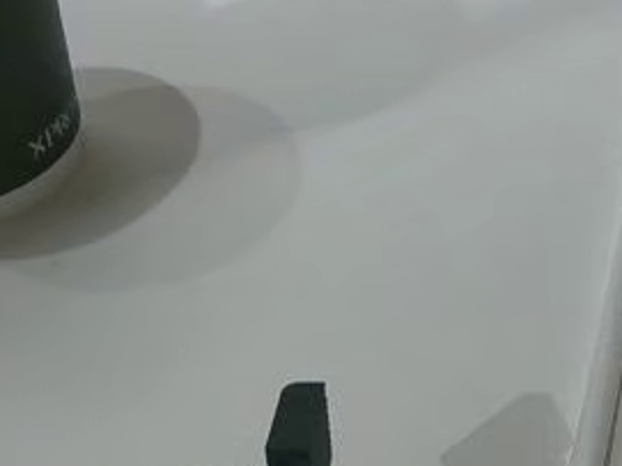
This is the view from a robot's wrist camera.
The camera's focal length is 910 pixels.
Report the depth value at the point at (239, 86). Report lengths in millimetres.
Approximately 322 mm.
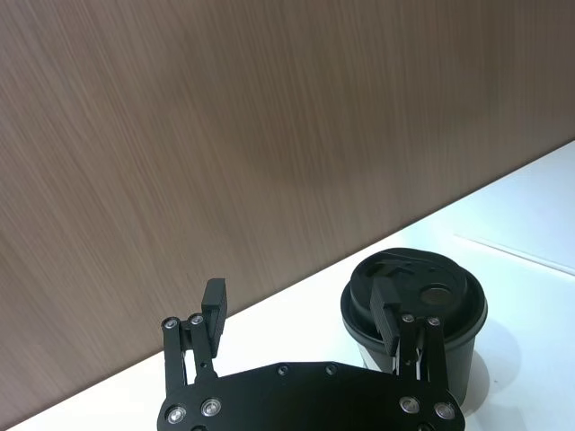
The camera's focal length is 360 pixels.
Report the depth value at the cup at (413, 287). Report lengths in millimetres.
Approximately 220 mm.
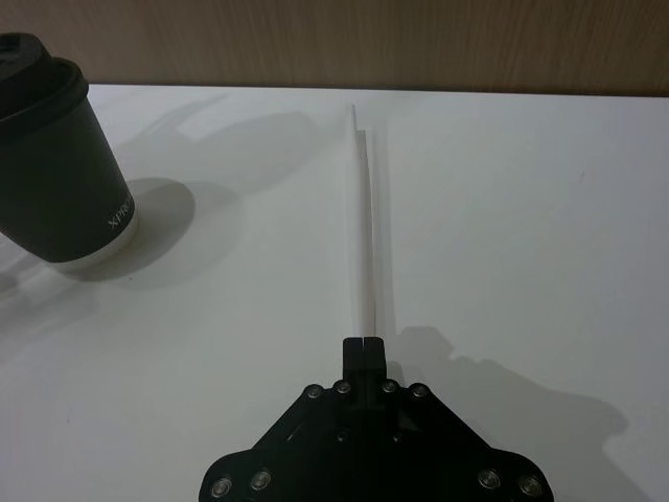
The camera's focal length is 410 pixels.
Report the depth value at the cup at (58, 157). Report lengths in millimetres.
Approximately 190 mm.
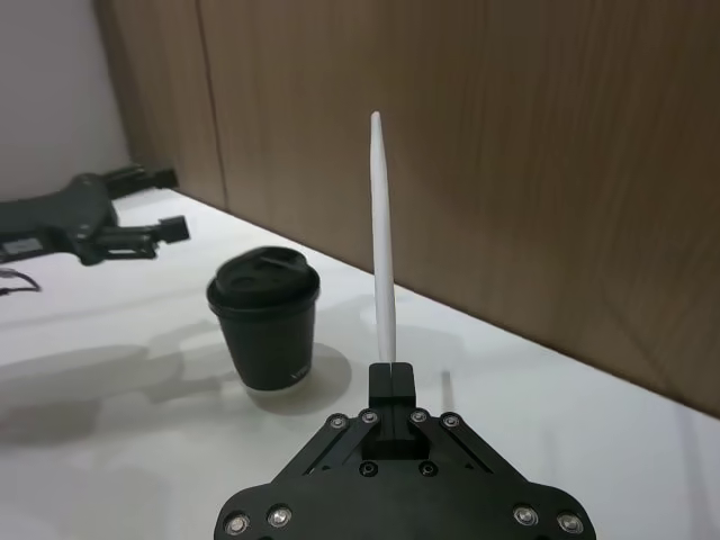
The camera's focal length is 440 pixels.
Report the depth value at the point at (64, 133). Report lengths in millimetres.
Approximately 836 mm.
